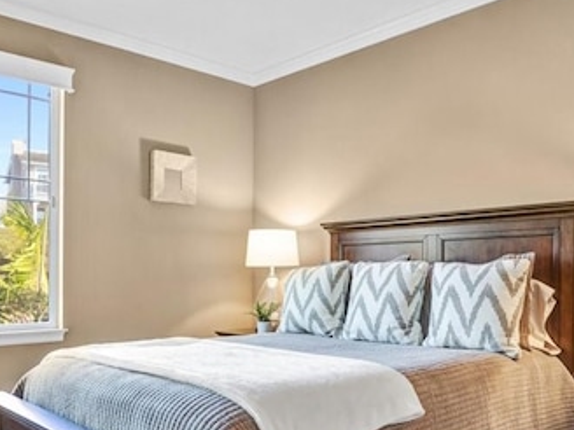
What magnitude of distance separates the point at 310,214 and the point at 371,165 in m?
0.64

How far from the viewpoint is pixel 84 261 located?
3.81m

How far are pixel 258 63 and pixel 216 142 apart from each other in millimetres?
665

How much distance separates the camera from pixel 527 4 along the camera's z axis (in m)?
3.31

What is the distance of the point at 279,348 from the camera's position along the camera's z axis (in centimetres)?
271

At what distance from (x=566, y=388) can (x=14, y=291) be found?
314cm

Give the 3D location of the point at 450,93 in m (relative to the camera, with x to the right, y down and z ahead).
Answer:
(0.97, -0.71, 3.62)

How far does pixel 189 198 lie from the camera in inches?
172

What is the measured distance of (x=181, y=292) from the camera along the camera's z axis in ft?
14.0

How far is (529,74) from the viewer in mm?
3276

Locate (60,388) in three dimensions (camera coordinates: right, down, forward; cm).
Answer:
(-86, 67, 221)

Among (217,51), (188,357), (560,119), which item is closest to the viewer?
(188,357)

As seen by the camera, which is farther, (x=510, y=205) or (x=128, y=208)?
(x=128, y=208)

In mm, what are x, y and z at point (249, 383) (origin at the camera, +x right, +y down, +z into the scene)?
(-116, 521, 1782)

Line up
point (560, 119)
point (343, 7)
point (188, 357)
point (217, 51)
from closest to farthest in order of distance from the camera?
point (188, 357), point (560, 119), point (343, 7), point (217, 51)

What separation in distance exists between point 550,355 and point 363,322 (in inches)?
36.9

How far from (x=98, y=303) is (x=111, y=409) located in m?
2.05

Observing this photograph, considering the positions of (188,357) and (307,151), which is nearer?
(188,357)

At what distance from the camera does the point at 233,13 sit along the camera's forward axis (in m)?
3.77

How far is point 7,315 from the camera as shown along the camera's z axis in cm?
357

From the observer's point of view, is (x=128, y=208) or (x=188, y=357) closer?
(x=188, y=357)

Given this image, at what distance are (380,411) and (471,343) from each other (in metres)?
0.95

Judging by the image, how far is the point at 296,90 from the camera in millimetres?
4603
